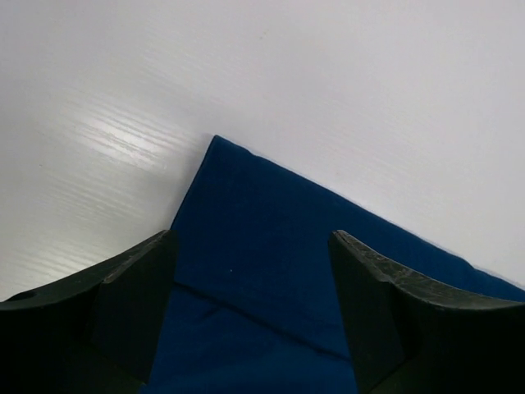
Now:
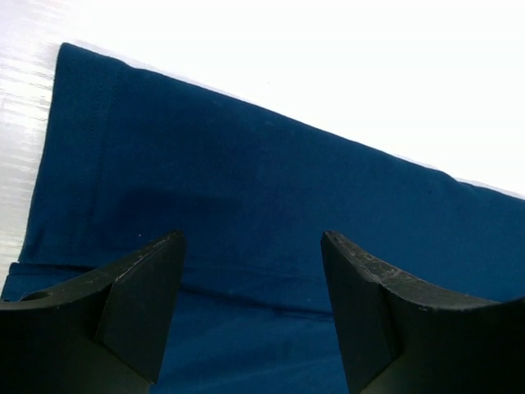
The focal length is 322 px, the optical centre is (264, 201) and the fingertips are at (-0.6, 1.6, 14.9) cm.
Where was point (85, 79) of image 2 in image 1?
[222, 158]
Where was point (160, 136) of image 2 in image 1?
[260, 202]
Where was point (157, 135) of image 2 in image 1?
[259, 201]
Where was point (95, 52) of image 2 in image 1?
[233, 143]
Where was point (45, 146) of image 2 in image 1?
[184, 198]
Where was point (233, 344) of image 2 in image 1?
[280, 372]
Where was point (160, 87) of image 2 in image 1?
[269, 170]
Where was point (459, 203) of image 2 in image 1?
[475, 287]
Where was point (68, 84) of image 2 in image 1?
[211, 161]
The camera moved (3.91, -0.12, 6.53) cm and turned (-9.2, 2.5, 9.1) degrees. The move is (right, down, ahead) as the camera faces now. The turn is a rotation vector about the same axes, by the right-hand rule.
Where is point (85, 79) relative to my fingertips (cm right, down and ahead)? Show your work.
Same point in image 1: (222, 158)
Lens distortion: small
With the camera's turn undone = (222, 158) rotated by (9.2, -2.5, -9.1) degrees = (195, 112)
Disparity in x = 195 − 85 = 110 px
Pixels from centre = 195 − 264 = -69 px
Depth = (focal length × move right − pixels from centre × move ahead) / disparity = (322 × 3.91 − (-69) × 6.53) / 110 = (1259.02 − (-450.57)) / 110 = 1709.59 / 110 = 15.5 cm
Right of the camera ≈ -8.8 cm
Down from the camera ≈ -6.0 cm
From the fingertips = (right, down, depth) − fingertips = (-8.8, -6.0, 15.5) − (-0.6, 1.6, 14.9) = (-8.2, -7.6, 0.6) cm
Is that point where the fingertips would close? no
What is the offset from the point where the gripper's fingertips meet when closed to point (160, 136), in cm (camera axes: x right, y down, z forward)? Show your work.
Same point in image 1: (260, 202)
Lens distortion: small
With the camera's turn undone = (260, 202) rotated by (9.2, -2.5, -9.1) degrees = (242, 152)
Disparity in x = 242 − 160 = 82 px
Pixels from centre = 242 − 264 = -22 px
Depth = (focal length × move right − pixels from centre × move ahead) / disparity = (322 × 3.91 − (-22) × 6.53) / 82 = (1259.02 − (-143.66)) / 82 = 1402.68 / 82 = 17.1 cm
Right of the camera = (x − centre x) × depth / focal length = (160 − 264) × 17.1 / 322 = -5.5 cm
Down from the camera = (y − centre y) × depth / focal length = (136 − 201) × 17.1 / 322 = -3.5 cm
From the fingertips = (right, down, depth) − fingertips = (-5.5, -3.5, 17.1) − (-0.6, 1.6, 14.9) = (-4.9, -5.1, 2.2) cm
Is that point where the fingertips would close? no
